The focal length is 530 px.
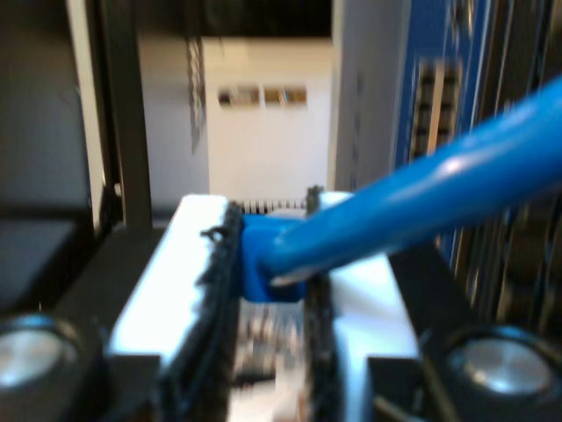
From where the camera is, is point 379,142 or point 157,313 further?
point 379,142

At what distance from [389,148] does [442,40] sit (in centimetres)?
7.2

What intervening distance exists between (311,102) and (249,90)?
11.56 inches

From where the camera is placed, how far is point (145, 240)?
0.090m

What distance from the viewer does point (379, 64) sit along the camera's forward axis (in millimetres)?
367

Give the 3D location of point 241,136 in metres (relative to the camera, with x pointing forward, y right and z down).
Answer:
(2.504, -0.213, -0.339)

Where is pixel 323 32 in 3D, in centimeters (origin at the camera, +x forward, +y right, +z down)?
(254.6, 17.1, -83.4)

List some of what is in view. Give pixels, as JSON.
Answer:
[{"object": "cable", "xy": [412, 206]}]

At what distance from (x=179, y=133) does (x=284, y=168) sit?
2097mm

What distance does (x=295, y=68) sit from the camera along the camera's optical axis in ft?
8.121

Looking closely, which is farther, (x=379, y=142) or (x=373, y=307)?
(x=379, y=142)

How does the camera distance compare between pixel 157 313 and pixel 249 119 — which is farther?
pixel 249 119

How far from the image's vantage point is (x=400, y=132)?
0.330 m

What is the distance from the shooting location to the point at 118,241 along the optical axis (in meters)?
0.089

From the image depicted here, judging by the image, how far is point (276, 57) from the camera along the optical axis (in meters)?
2.454

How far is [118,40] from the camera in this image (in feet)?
0.959

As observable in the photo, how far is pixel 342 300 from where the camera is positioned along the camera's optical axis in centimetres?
7.6

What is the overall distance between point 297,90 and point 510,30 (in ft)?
7.340
